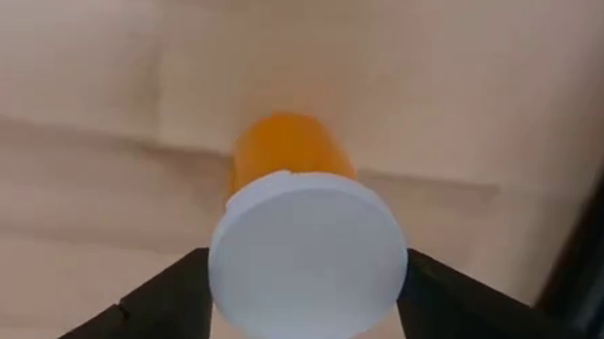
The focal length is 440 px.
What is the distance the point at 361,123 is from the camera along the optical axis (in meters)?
0.151

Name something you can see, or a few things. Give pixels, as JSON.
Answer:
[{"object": "medicine bottle", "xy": [291, 162]}]

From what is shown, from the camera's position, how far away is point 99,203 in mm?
151

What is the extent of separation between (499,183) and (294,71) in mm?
87

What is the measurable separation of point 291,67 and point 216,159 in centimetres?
4.0

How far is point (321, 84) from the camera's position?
145mm

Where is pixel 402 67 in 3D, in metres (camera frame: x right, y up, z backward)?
(0.032, 0.033, -0.146)

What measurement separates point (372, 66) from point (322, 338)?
8.7cm

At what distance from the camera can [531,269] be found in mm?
184

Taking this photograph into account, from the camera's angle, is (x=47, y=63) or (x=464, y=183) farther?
(x=464, y=183)

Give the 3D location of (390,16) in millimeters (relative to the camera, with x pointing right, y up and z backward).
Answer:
(27, 47, -139)

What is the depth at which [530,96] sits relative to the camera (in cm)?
15.5

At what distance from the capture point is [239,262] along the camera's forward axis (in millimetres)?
91

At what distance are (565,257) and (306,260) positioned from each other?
14.0 centimetres

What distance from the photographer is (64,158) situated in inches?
5.65

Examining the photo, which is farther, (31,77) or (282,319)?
(31,77)

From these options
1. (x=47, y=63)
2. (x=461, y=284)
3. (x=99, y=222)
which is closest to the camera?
(x=461, y=284)

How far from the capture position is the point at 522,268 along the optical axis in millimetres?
183
